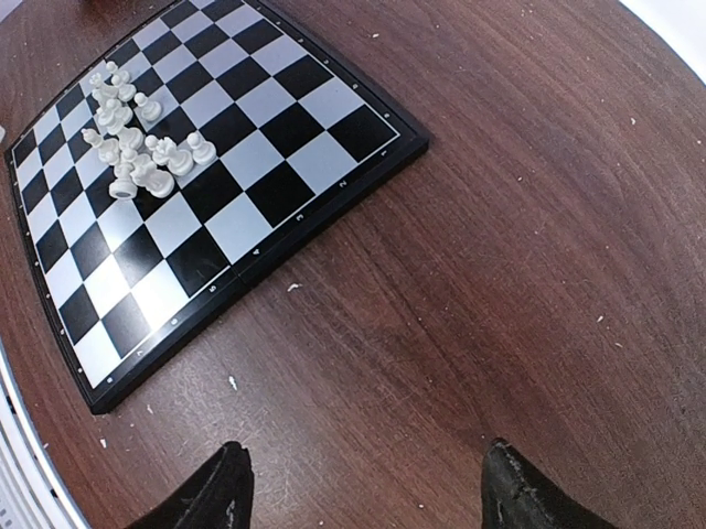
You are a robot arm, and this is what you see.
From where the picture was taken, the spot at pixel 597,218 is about 22.2 centimeters away.
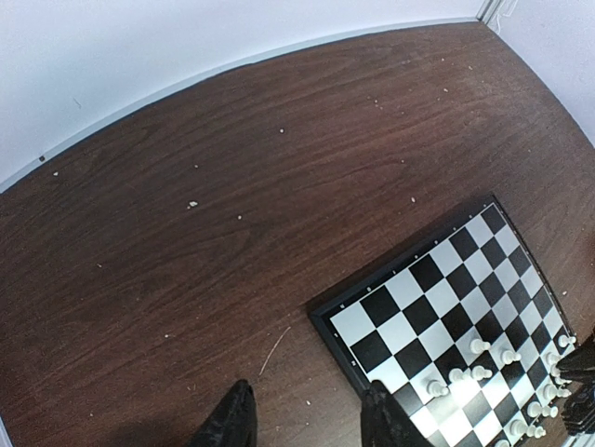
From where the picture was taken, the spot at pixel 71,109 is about 31.4 centimeters away.
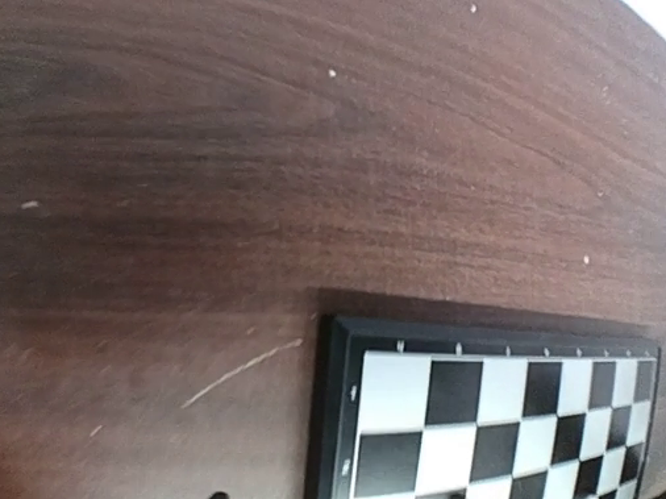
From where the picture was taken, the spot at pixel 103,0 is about 16.2 centimeters away.
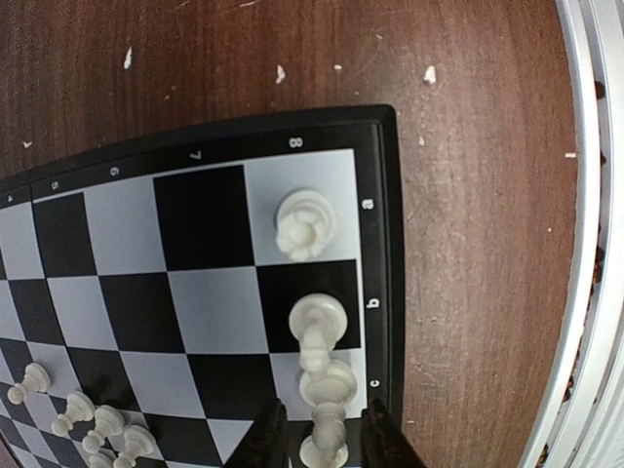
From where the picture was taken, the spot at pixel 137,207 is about 9.8 centimeters away.
